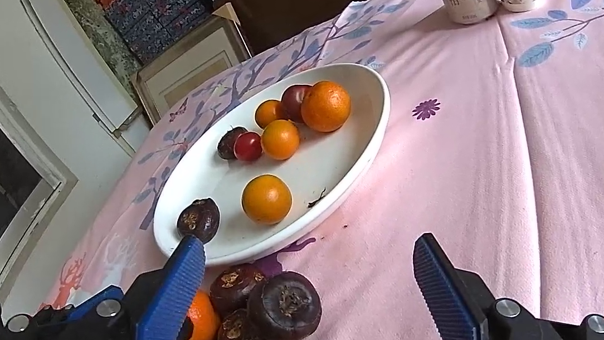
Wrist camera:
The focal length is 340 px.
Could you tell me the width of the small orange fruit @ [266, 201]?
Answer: 0.036 m.
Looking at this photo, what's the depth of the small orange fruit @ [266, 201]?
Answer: 0.244 m.
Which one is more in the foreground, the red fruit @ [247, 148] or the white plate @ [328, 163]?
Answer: The white plate.
